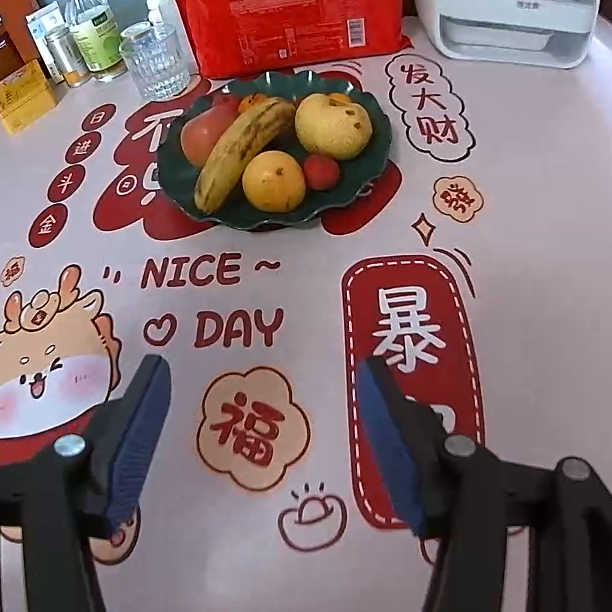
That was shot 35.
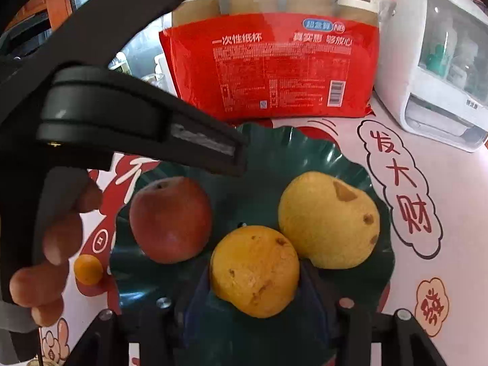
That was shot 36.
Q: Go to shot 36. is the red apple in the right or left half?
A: Left.
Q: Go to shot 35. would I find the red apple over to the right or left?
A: Left.
